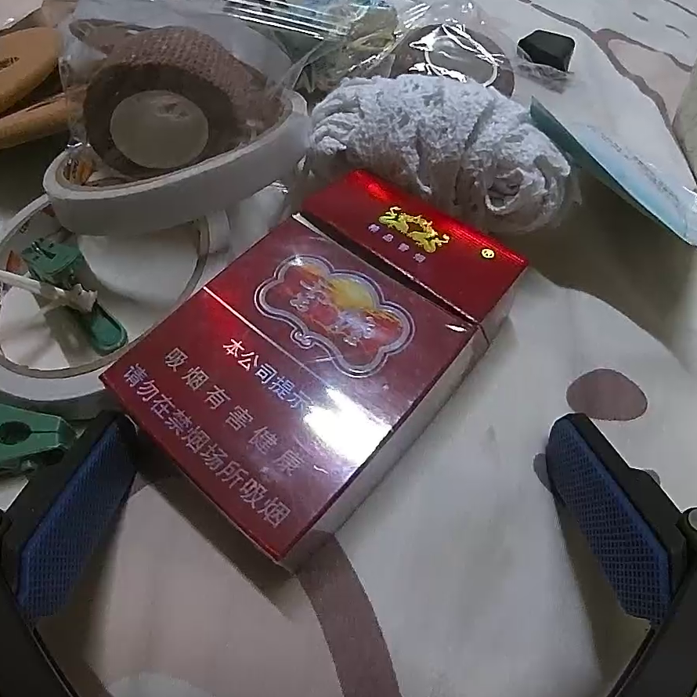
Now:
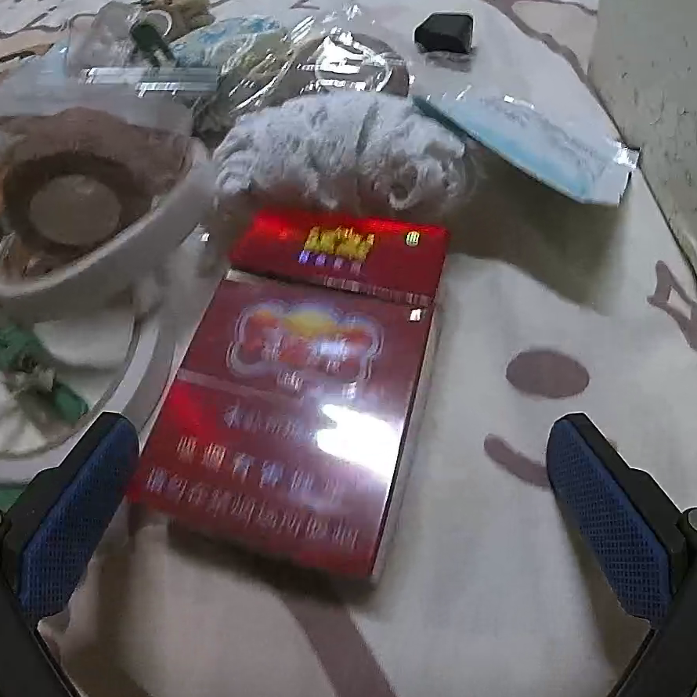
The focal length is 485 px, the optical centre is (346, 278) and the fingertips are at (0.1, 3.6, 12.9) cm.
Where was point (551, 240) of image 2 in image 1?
[630, 277]
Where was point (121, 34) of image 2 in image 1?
out of view
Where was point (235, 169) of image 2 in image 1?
[334, 129]
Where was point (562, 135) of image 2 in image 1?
[652, 175]
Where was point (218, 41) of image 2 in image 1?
[326, 5]
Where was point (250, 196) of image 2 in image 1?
[342, 160]
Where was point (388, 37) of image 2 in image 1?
[498, 40]
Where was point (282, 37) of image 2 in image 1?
[393, 16]
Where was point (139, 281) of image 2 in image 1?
[209, 219]
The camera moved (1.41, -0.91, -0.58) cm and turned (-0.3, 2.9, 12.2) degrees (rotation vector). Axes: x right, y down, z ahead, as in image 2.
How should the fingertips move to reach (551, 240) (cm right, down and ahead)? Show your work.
Match in image 1: (630, 277)
Lens distortion: too large to triangulate
Depth ≈ 14.5 cm
Right of the camera ≈ 6.6 cm
Down from the camera ≈ -1.2 cm
Offset = (right, down, depth) - fingertips = (6.6, -1.2, 14.5) - (0.1, 3.6, 12.9) = (6.5, -4.8, 1.6) cm
Between the fingers? no
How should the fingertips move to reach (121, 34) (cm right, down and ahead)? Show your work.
Match in image 1: out of view, so can't triangulate
Depth ≈ 22.2 cm
Right of the camera ≈ -12.4 cm
Down from the camera ≈ -13.6 cm
Offset = (right, down, depth) - fingertips = (-12.4, -13.6, 22.2) - (0.1, 3.6, 12.9) = (-12.5, -17.2, 9.3) cm
Between the fingers? no
